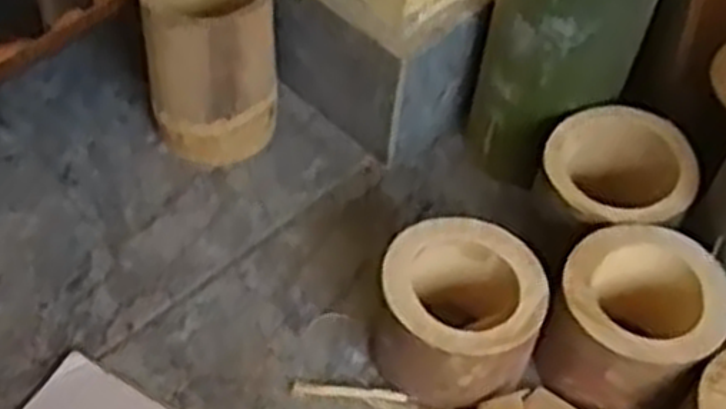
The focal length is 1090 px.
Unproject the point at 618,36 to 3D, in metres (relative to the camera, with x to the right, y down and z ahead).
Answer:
(0.150, -0.099, 0.682)

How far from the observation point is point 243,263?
2.318ft

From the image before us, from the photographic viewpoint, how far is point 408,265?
629mm

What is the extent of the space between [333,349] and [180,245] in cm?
12.8

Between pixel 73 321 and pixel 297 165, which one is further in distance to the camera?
pixel 297 165

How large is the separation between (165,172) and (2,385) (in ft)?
0.636

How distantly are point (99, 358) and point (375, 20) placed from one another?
0.893ft

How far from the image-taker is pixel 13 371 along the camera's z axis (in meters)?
0.638

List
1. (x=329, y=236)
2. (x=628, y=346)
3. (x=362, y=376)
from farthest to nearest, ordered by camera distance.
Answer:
(x=329, y=236) > (x=362, y=376) > (x=628, y=346)

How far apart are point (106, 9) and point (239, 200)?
6.08 inches

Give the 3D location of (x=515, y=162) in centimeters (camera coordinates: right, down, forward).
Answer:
(10.0, -2.8, 74.8)

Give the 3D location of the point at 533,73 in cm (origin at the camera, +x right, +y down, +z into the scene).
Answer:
(10.5, -8.1, 70.5)

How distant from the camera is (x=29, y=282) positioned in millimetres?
681

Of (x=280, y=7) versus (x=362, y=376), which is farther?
(x=280, y=7)

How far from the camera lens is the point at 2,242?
0.701 meters

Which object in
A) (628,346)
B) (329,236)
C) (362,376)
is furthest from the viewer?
(329,236)

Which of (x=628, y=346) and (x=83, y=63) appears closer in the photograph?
(x=628, y=346)

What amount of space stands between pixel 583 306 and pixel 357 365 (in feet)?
0.452

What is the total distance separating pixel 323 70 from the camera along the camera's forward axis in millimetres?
764

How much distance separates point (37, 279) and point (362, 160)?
240mm

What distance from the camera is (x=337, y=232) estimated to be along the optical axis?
729 millimetres

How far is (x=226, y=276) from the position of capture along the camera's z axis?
0.698m

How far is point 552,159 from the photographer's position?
0.689 m
